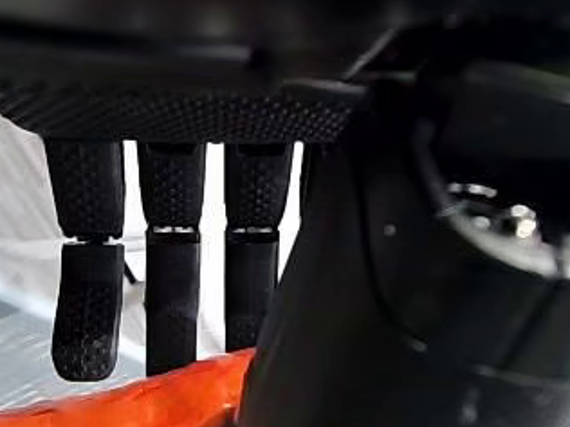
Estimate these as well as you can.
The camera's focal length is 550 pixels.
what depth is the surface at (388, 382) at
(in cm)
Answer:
Roughly 6.3 centimetres.
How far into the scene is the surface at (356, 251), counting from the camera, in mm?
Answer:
Roughly 62 millimetres.
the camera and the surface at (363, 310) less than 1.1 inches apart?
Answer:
No.
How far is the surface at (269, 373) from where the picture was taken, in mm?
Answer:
Roughly 76 millimetres.
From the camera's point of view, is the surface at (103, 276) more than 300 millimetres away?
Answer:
No.
